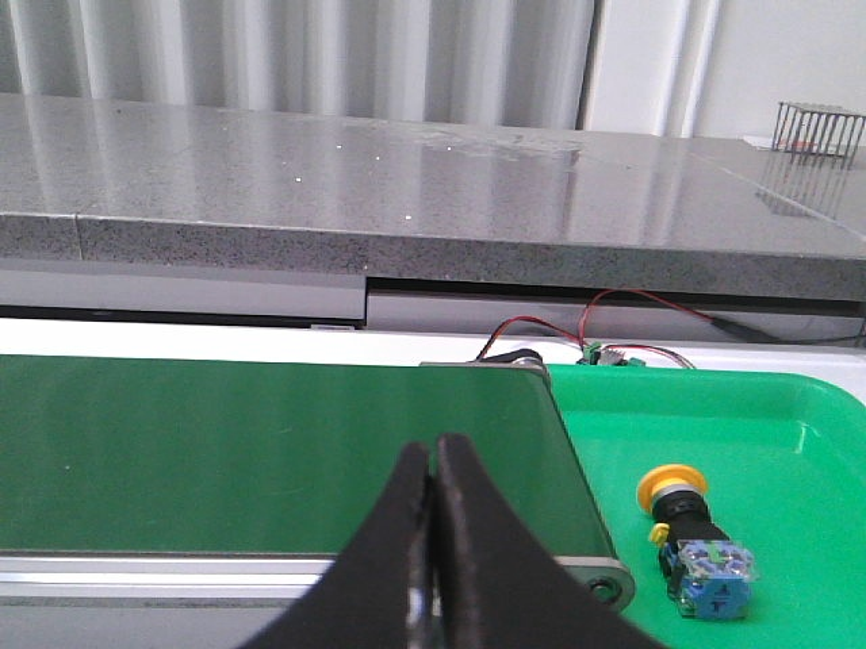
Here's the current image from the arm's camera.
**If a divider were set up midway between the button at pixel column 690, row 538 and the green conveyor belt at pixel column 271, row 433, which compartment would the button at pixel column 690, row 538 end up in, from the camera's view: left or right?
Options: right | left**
right

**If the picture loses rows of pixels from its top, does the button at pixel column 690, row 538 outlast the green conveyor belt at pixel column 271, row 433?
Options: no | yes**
yes

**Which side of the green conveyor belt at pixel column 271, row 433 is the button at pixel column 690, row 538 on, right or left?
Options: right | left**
right

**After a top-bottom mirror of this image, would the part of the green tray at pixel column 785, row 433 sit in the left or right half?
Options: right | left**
right

